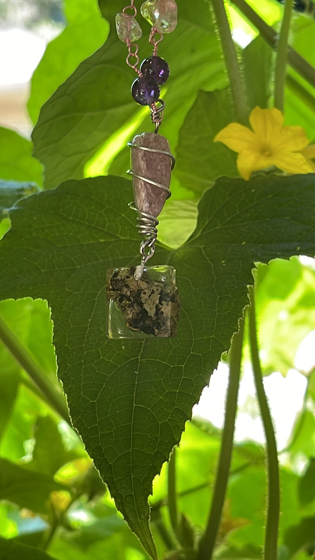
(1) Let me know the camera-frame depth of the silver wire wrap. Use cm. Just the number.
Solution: 24.3
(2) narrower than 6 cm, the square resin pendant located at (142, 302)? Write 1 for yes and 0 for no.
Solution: 1
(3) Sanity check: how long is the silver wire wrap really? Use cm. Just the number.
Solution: 3.4
